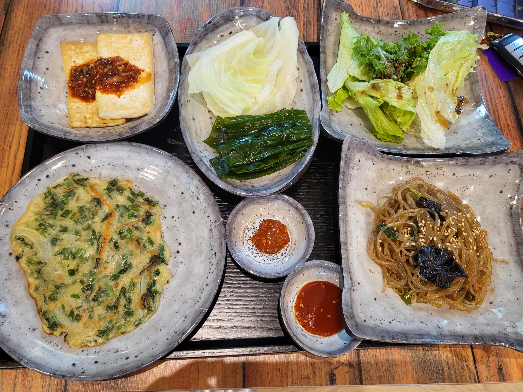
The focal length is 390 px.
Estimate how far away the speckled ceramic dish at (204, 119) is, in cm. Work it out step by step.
Edges: (249, 7), (249, 197)
True size ≈ 21.6 cm
Size in pixels = 197 − 7 = 190 px
Distance = focal length × true size ÷ size in pixels = 390 × 21.6 ÷ 190 = 44.3 cm
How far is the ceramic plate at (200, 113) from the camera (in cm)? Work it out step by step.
Edges: (248, 7), (248, 197)
True size ≈ 21.6 cm
Size in pixels = 197 − 7 = 190 px
Distance = focal length × true size ÷ size in pixels = 390 × 21.6 ÷ 190 = 44.3 cm
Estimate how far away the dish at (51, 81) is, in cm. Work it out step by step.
Edges: (19, 77), (178, 77)
True size ≈ 18.1 cm
Size in pixels = 178 − 19 = 159 px
Distance = focal length × true size ÷ size in pixels = 390 × 18.1 ÷ 159 = 44.4 cm
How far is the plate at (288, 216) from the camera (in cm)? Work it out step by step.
Edges: (226, 235), (314, 235)
True size ≈ 9.0 cm
Size in pixels = 314 − 226 = 88 px
Distance = focal length × true size ÷ size in pixels = 390 × 9.0 ÷ 88 = 39.9 cm
